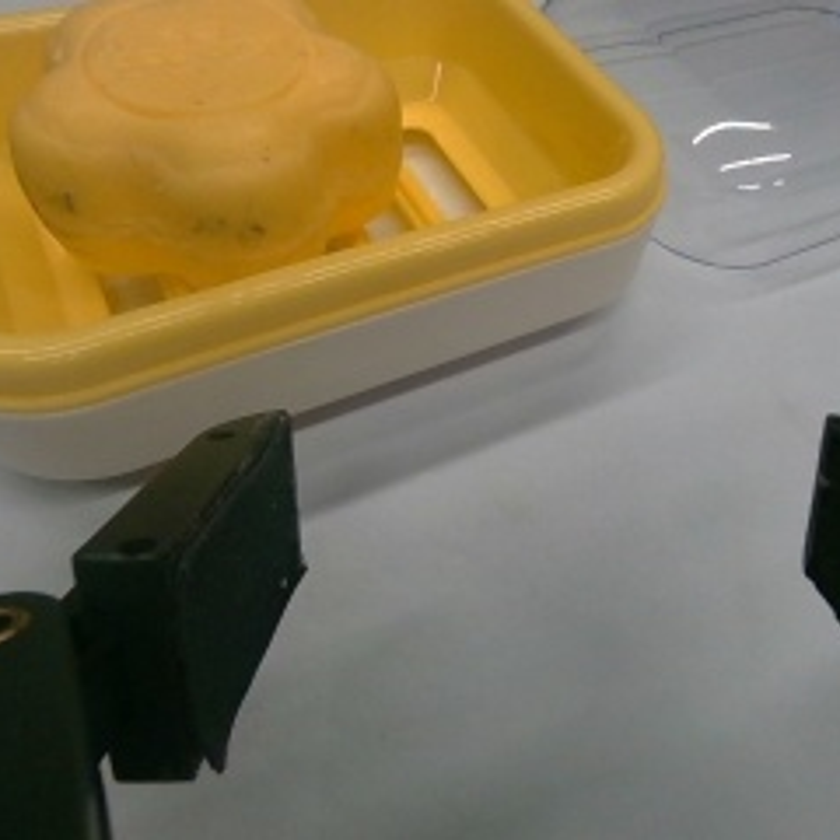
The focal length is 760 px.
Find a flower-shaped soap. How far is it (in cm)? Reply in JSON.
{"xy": [208, 117], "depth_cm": 11.6}
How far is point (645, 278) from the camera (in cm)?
17.2
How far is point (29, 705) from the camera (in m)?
0.054
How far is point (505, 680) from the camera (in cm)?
11.8
